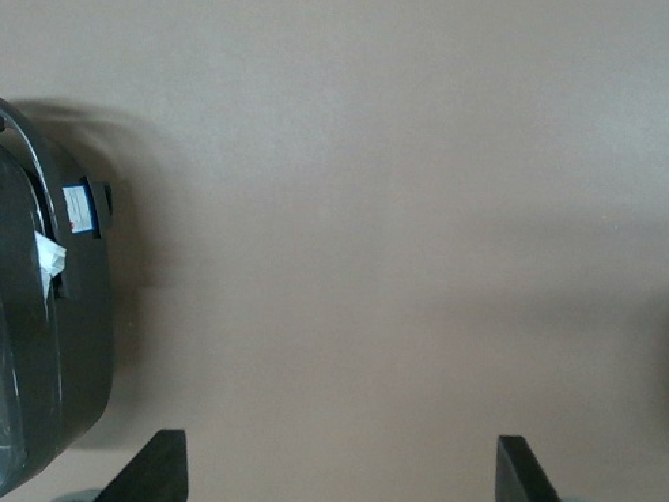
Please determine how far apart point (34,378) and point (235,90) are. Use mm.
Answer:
About 347 millimeters apart.
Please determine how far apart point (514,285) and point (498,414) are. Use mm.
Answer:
About 158 millimeters apart.
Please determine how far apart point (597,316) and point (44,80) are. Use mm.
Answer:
About 673 millimeters apart.
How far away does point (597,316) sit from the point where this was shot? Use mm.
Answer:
It's about 577 millimeters away.
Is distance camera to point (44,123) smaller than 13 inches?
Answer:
No.
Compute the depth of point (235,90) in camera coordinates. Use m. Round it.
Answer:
Its depth is about 0.59 meters.
